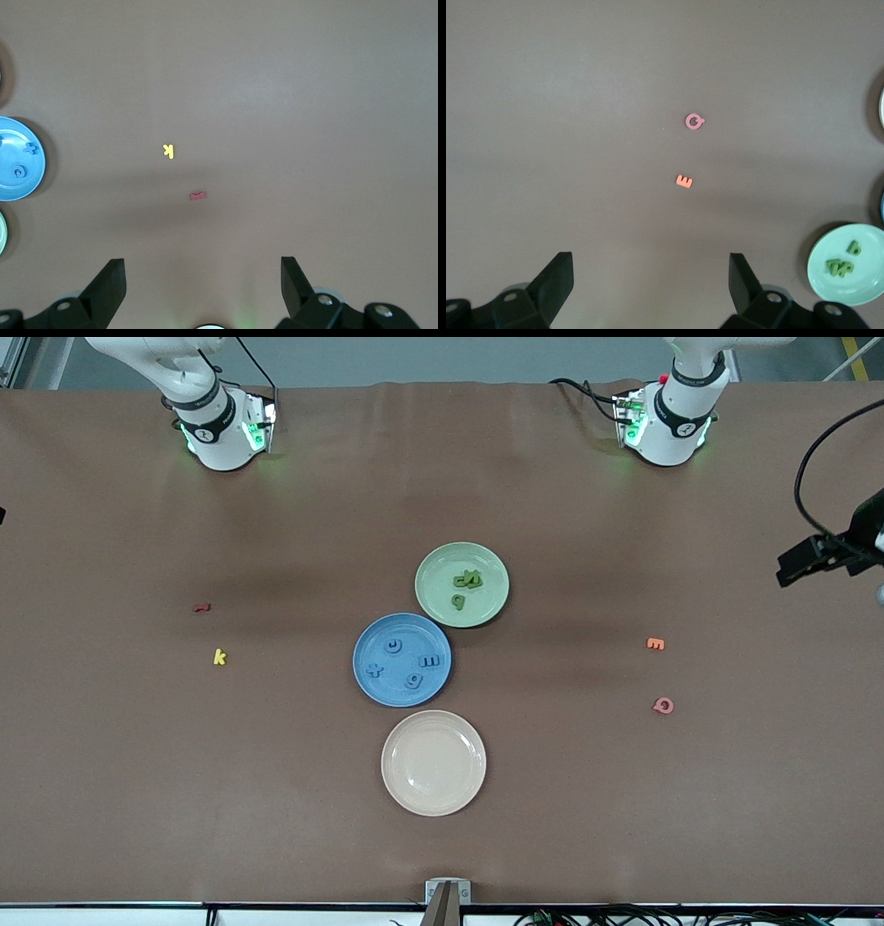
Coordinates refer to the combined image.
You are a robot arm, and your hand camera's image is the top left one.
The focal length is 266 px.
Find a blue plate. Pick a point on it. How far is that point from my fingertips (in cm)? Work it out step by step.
Where the fingertips would meet: at (202, 262), depth ≈ 16.4 cm
Blue plate: at (17, 148), depth ≈ 62.4 cm
Ahead = object depth - fingertip depth = 62.4 - 16.4 = 46.0 cm
Right of the fingertips ≈ -47.2 cm
Down from the fingertips ≈ -10.1 cm
Total distance = √(ahead² + right² + down²) = √(46.0² + (-47.2)² + (-10.1)²) = 66.7 cm
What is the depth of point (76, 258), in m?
0.673
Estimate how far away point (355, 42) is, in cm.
60.1
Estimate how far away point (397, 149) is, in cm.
63.9
